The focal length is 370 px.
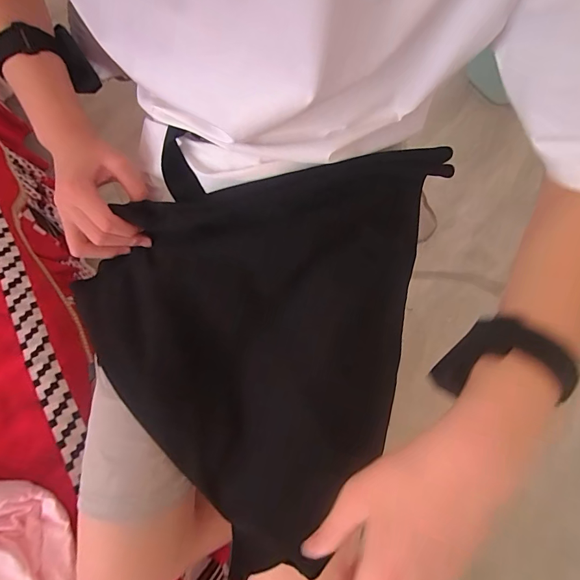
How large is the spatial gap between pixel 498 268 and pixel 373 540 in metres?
0.962

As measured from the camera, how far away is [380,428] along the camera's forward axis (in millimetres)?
393

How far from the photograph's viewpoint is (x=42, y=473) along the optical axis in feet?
1.583

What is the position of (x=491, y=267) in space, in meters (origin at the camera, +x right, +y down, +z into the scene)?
(0.559, -0.064, 1.034)

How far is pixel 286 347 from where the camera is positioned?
0.380m

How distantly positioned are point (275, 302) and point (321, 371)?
0.084 meters

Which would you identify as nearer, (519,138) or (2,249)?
(2,249)

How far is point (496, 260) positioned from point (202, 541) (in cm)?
97.0

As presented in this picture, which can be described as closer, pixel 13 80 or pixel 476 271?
pixel 13 80

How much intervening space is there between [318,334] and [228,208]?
156mm

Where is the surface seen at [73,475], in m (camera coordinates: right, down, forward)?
(-0.286, 0.245, 0.496)

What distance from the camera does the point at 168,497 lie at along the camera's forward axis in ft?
1.269

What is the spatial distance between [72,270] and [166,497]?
0.549 m

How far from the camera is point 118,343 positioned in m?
0.378

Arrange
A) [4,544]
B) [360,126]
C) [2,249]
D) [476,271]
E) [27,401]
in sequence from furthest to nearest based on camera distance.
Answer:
[476,271], [2,249], [27,401], [4,544], [360,126]

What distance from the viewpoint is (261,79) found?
27.2 cm

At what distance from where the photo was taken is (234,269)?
38.4 centimetres

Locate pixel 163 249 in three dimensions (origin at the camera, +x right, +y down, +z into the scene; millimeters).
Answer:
(-137, -44, 397)

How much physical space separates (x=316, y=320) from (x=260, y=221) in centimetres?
11.6

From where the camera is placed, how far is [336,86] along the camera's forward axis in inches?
11.08

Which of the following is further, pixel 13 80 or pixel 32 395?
pixel 32 395

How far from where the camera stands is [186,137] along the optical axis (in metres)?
0.364

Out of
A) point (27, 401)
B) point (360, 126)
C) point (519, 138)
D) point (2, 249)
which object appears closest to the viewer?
point (360, 126)
